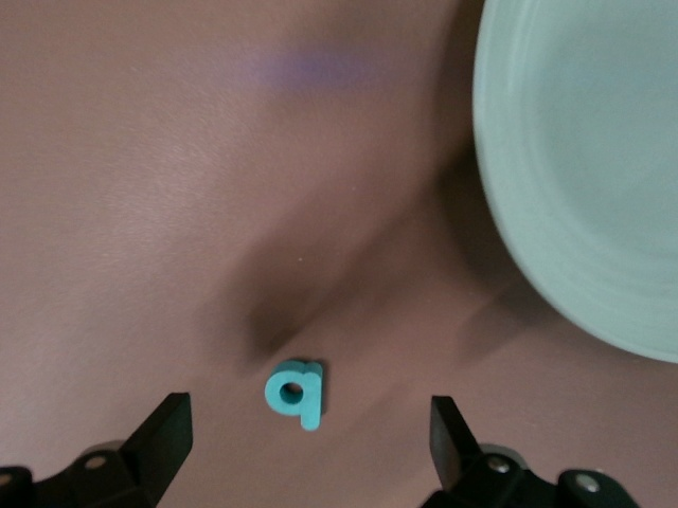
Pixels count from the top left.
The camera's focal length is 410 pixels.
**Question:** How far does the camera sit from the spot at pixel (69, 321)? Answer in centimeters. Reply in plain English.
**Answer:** Along the camera's viewing axis, the spot at pixel (69, 321) is 17.7 centimeters out.

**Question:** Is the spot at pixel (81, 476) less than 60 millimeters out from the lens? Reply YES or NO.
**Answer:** NO.

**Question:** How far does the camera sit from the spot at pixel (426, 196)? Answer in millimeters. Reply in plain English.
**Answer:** Seen from the camera, the spot at pixel (426, 196) lies at a depth of 154 millimeters.

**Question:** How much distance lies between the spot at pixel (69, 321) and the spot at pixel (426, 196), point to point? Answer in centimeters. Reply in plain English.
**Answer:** Measured in 3D, the distance from the spot at pixel (69, 321) to the spot at pixel (426, 196) is 16.1 centimeters.

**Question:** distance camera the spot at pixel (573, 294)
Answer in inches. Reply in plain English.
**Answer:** Seen from the camera, the spot at pixel (573, 294) lies at a depth of 5.8 inches.

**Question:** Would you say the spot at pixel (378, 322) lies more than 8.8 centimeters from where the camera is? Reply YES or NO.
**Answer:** YES.

